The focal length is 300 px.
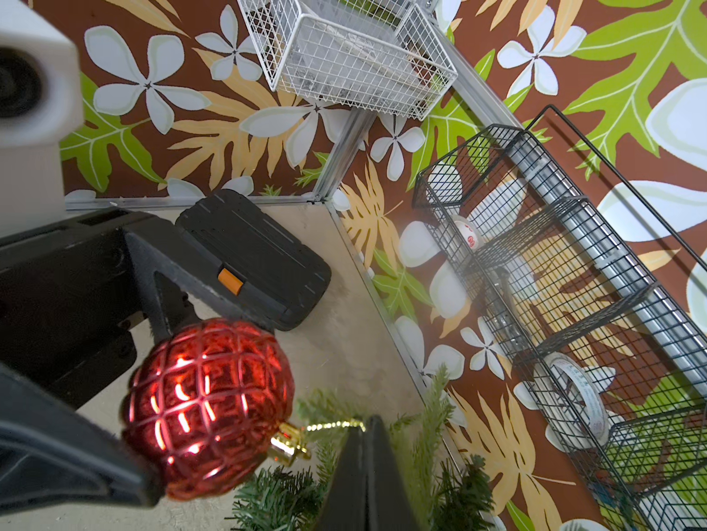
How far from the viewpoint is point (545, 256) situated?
40.4 centimetres

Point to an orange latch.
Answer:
[230,281]

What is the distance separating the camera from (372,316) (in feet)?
2.051

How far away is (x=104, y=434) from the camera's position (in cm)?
8.1

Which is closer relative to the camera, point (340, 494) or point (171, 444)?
point (340, 494)

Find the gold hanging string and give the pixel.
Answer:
(331, 425)

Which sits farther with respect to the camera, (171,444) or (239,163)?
(239,163)

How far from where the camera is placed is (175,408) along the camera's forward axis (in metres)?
0.086

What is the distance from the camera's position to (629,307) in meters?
0.312

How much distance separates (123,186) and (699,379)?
0.816 metres

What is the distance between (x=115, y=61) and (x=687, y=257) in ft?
2.274

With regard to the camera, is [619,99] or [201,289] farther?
[619,99]

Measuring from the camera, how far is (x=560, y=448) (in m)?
0.429

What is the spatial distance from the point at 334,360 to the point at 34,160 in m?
0.473

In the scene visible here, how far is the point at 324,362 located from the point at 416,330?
208 millimetres

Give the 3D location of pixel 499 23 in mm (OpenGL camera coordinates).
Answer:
(205, 314, -406)

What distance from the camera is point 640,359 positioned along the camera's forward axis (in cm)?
34.0

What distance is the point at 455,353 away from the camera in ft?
1.806

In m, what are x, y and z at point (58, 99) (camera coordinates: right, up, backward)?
(-0.089, 0.047, -0.093)
